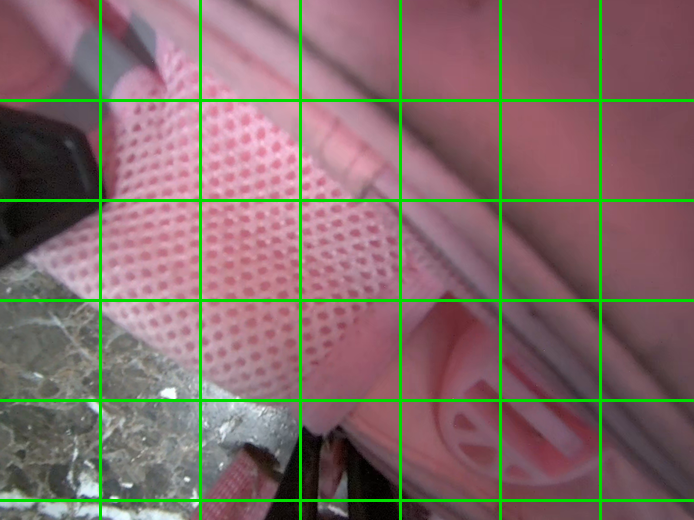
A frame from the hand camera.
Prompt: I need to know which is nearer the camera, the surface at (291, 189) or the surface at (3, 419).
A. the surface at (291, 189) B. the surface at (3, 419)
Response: A. the surface at (291, 189)

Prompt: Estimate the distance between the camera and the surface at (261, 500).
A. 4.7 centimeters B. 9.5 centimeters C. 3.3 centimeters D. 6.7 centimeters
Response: B. 9.5 centimeters

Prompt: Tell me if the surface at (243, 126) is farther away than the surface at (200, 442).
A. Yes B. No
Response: B. No

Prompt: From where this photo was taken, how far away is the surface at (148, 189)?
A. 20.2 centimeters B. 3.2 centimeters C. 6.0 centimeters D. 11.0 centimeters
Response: C. 6.0 centimeters

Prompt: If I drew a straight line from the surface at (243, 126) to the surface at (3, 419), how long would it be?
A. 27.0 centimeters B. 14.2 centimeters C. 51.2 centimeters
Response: B. 14.2 centimeters

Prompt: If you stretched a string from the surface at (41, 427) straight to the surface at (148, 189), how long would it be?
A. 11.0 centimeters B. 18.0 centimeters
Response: A. 11.0 centimeters

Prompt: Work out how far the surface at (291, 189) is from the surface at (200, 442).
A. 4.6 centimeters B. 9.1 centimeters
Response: B. 9.1 centimeters

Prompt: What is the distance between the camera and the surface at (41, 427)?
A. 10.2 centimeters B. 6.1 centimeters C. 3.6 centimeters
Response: A. 10.2 centimeters

